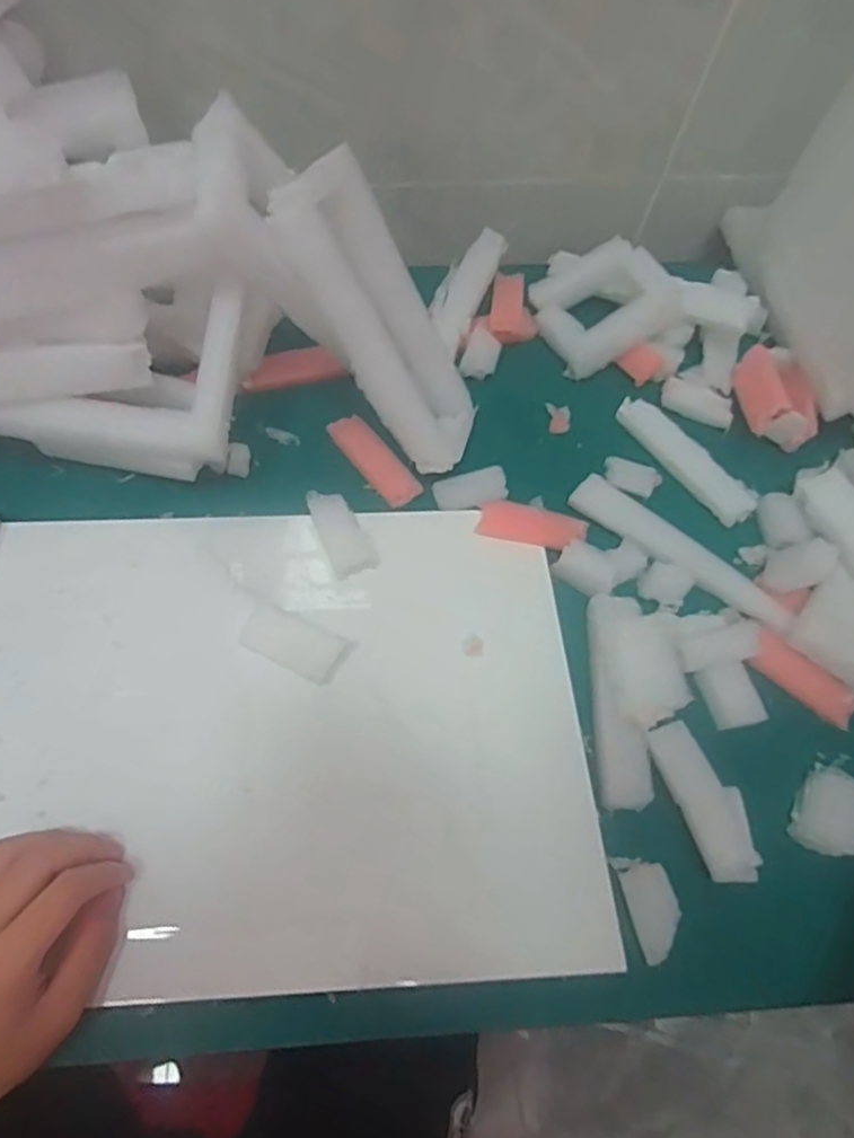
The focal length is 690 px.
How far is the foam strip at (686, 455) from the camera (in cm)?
53.4
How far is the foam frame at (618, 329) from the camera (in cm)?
57.8
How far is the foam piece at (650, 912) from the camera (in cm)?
39.2
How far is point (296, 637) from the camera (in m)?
0.447
